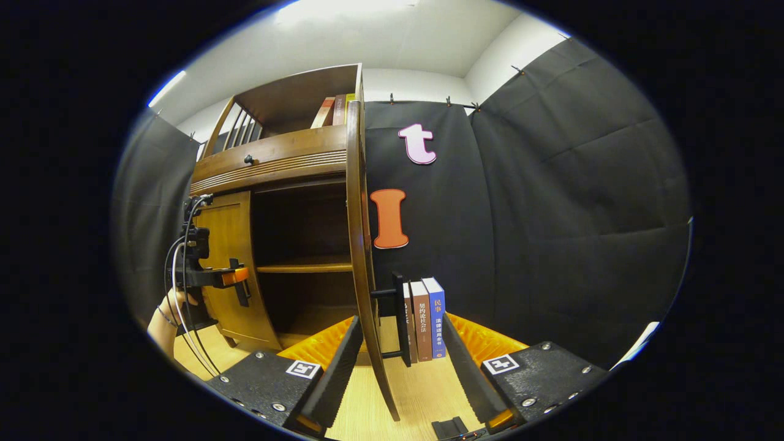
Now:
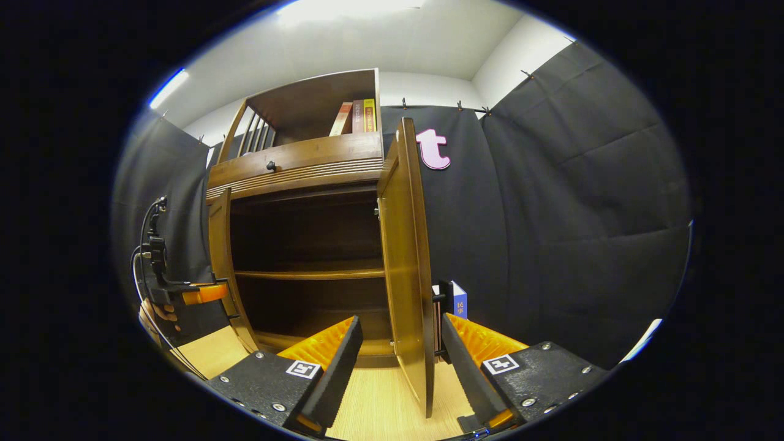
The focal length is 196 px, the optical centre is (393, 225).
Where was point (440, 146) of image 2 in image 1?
[426, 140]
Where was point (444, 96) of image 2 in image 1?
[434, 92]
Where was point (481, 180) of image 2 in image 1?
[467, 175]
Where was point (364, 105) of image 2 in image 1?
[346, 100]
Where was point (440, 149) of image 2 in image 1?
[426, 143]
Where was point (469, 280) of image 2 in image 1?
[456, 278]
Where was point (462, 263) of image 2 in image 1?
[448, 260]
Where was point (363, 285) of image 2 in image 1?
[346, 279]
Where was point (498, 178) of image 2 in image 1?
[486, 174]
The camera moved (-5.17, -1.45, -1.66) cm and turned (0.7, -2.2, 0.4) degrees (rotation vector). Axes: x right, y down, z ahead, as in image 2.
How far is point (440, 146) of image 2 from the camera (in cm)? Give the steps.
In image 1: (426, 140)
Lens distortion: too large to triangulate
Depth by eye ≈ 106.7 cm
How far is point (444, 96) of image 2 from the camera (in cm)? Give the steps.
In image 1: (434, 92)
Lens distortion: too large to triangulate
Depth by eye ≈ 119.0 cm
